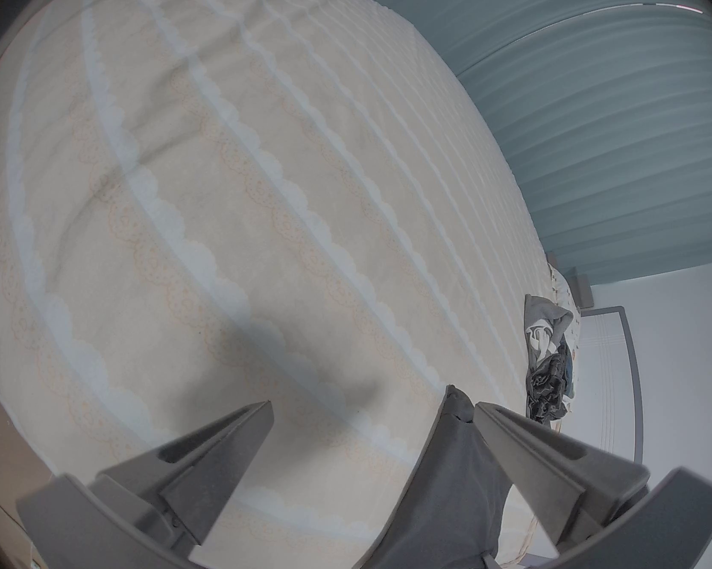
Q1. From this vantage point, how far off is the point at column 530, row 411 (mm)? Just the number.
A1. 394

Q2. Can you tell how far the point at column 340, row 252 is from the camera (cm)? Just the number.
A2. 16.3

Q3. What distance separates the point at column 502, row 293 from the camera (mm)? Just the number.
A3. 369

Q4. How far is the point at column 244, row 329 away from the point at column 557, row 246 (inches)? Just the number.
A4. 74.3

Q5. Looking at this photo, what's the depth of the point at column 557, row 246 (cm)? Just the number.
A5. 121.8

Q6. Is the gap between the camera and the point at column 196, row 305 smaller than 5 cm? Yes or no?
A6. no

